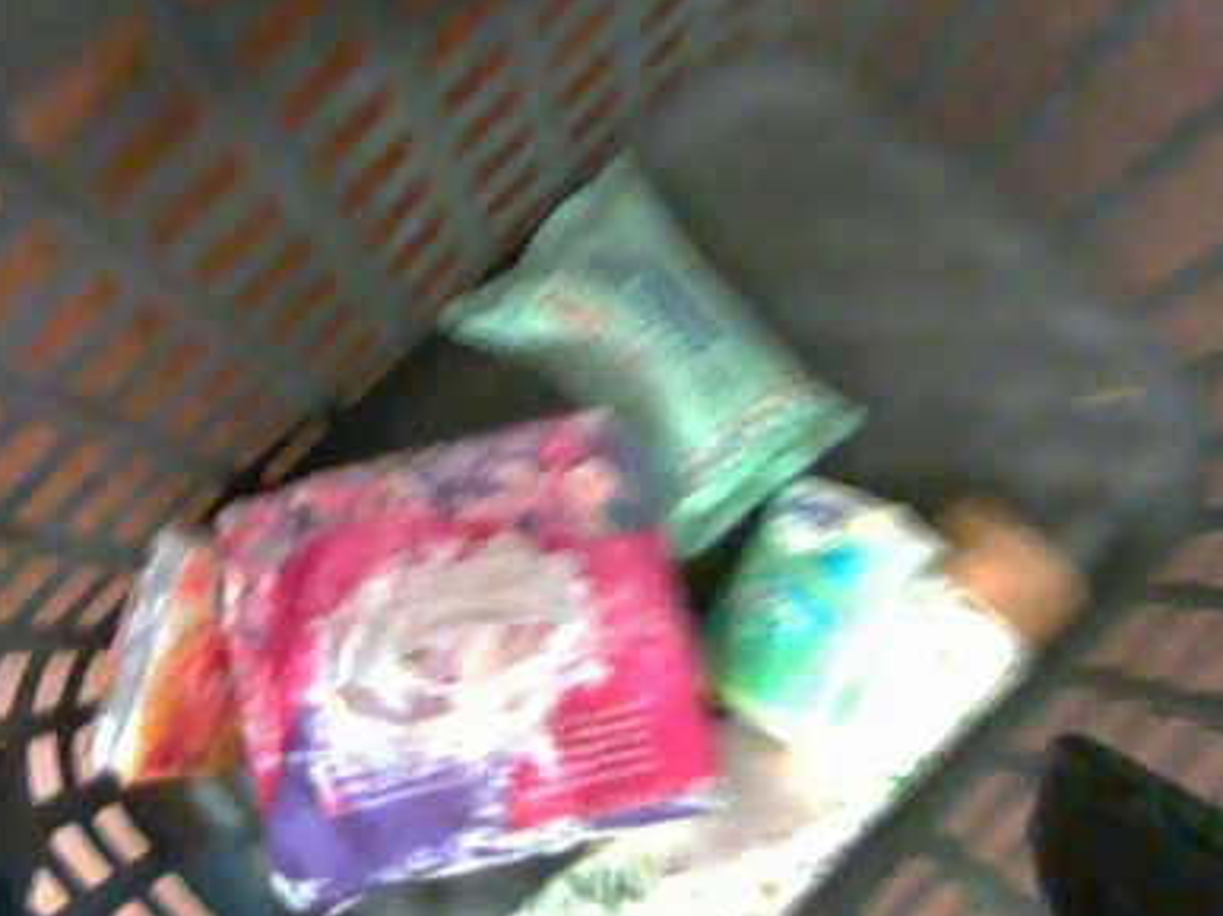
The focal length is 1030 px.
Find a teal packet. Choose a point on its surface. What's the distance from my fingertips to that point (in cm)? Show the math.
Where the fingertips would meet: pixel (533, 799), depth ≈ 9.5 cm
Teal packet: pixel (613, 309), depth ≈ 32.9 cm
Forward = object depth − fingertip depth = 32.9 − 9.5 = 23.4 cm
Right of the fingertips ≈ 2.3 cm
Down from the fingertips ≈ -7.4 cm
Total distance = √(forward² + right² + down²) = √(23.4² + 2.3² + (-7.4)²) = 24.6 cm
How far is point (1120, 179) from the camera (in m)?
0.303
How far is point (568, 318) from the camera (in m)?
0.332
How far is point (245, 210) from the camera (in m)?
0.227
